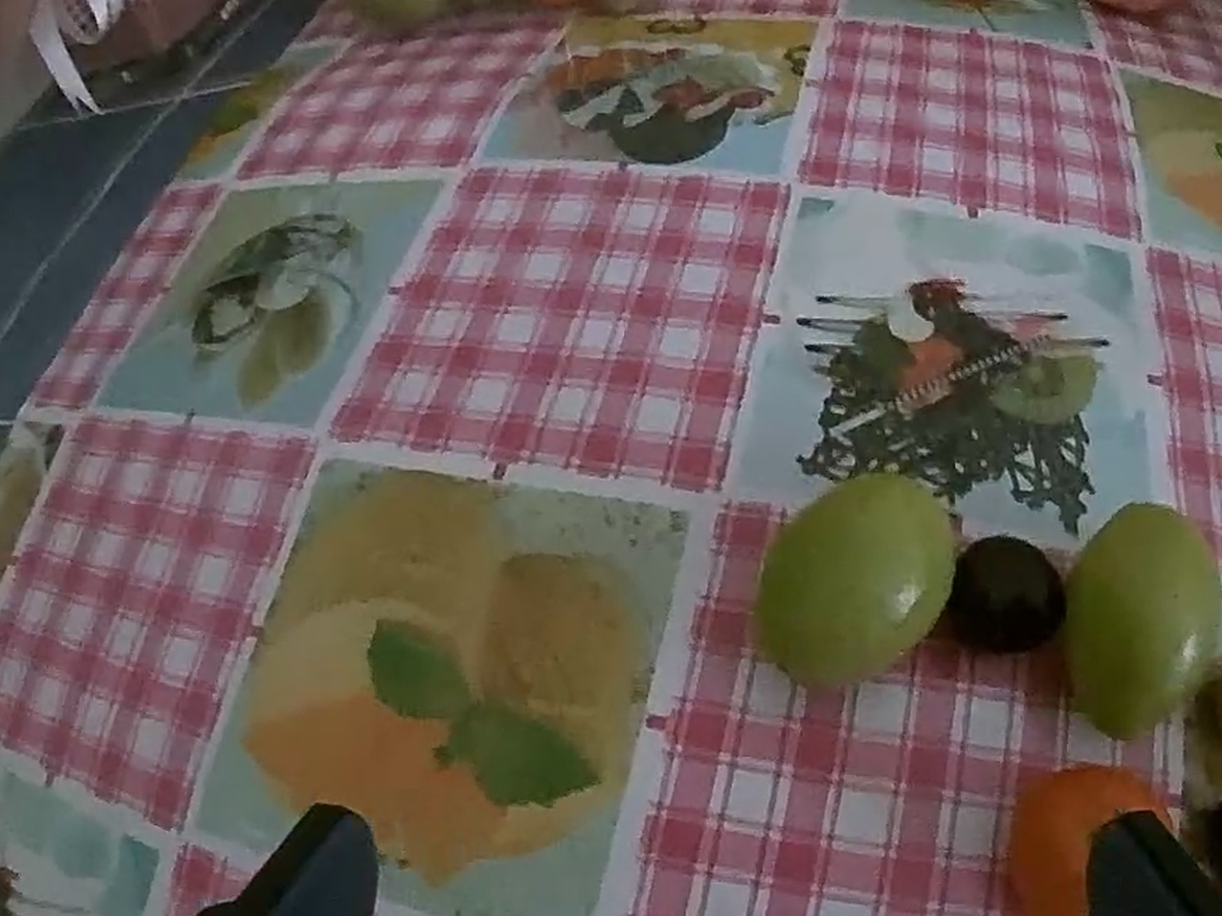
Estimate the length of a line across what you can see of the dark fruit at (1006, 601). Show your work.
Real span ≈ 2.8 cm
Opposite edges: (994, 654), (1022, 540)
Span in the image = √((1022 − 994)² + (654 − 540)²) = 117 px
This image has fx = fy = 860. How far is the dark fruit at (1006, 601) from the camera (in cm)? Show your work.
Distance from the camera = focal length × real span / span in the image = 860 × 2.8 / 117 = 20.6 cm
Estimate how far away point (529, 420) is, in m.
0.242
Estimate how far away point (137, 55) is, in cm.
36.8
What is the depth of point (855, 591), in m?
0.178
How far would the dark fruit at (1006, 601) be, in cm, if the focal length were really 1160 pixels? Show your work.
Distance from the camera = focal length × real span / span in the image = 1160 × 2.8 / 117 = 27.8 cm
